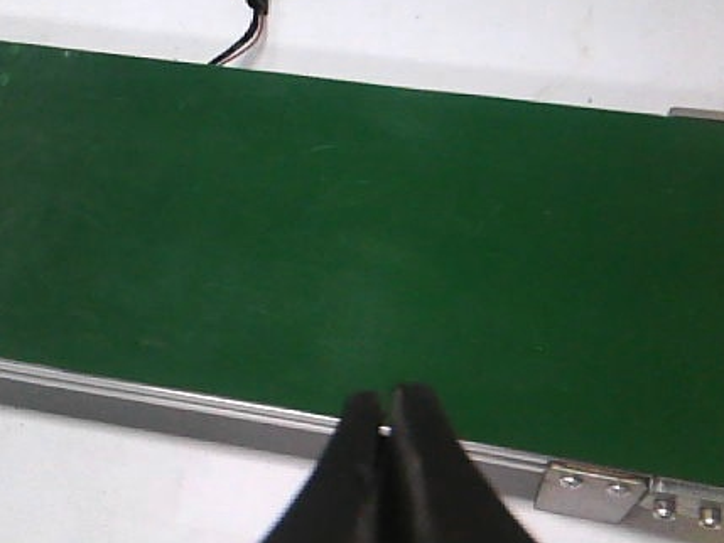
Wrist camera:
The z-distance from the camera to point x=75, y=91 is 371 millimetres.
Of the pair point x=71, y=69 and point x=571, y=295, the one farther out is point x=71, y=69.
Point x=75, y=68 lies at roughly 377 millimetres from the camera.
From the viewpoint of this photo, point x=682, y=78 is 428 millimetres away.
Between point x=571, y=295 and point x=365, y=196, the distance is 90 millimetres.
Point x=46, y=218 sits 345 millimetres from the camera.
